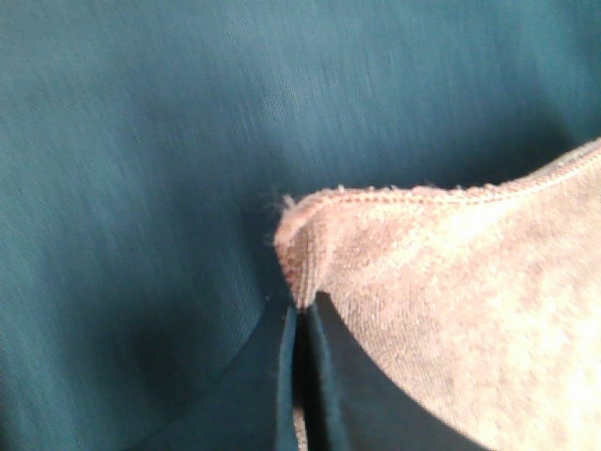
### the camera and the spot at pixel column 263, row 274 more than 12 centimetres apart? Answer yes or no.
Yes.

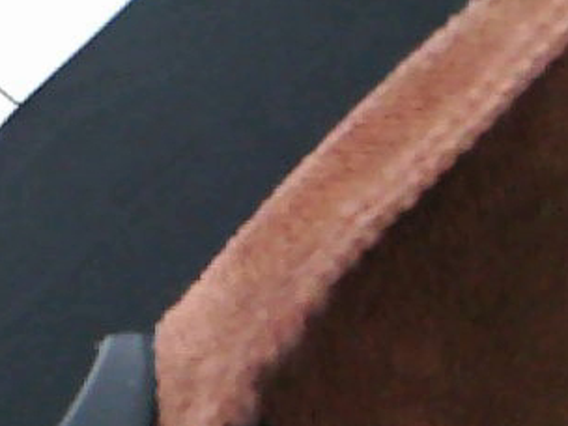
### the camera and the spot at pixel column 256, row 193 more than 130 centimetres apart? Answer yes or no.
No.

